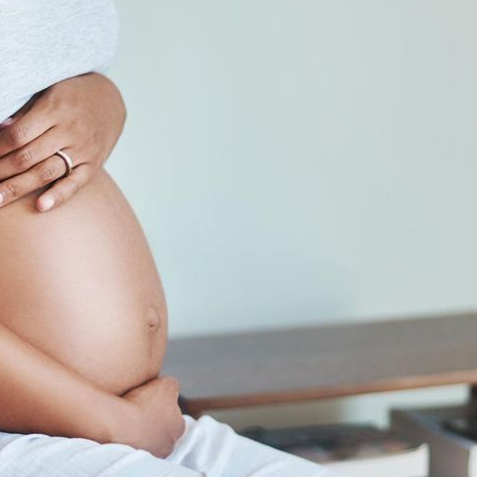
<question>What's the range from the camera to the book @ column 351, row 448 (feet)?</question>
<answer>5ft</answer>
